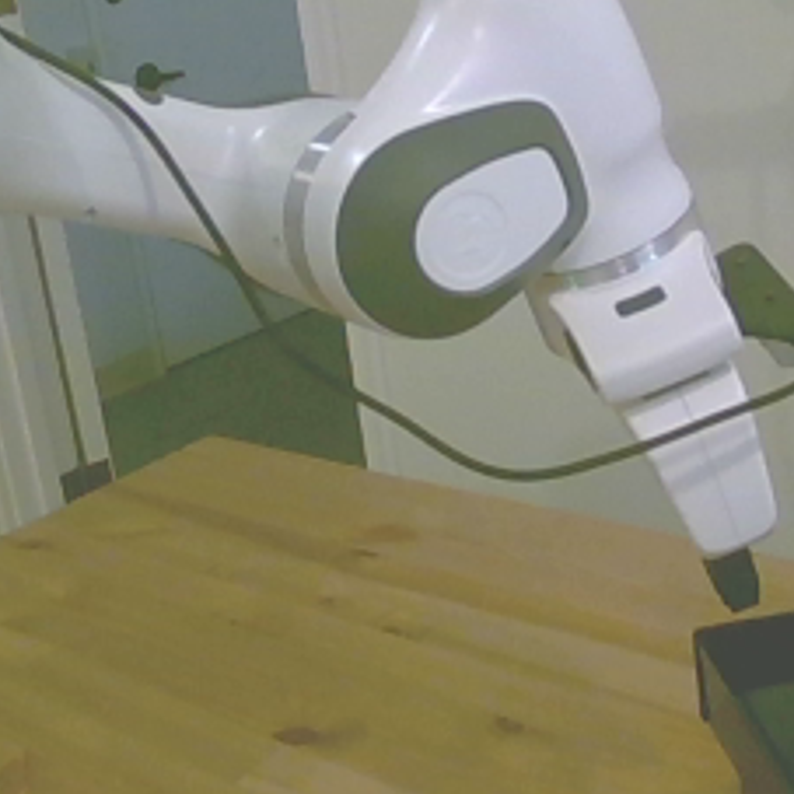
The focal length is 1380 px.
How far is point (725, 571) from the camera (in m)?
0.68
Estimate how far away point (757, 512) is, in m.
0.57
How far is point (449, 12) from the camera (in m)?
0.55
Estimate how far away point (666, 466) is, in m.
0.56
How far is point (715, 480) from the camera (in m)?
0.56
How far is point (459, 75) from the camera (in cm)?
54.2
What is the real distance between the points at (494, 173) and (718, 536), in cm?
18.1
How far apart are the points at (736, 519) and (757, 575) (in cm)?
12.6
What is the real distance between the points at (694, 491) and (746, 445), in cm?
2.8
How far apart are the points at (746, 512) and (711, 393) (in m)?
0.05
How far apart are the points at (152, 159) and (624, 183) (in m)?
0.20
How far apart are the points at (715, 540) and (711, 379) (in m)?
0.07
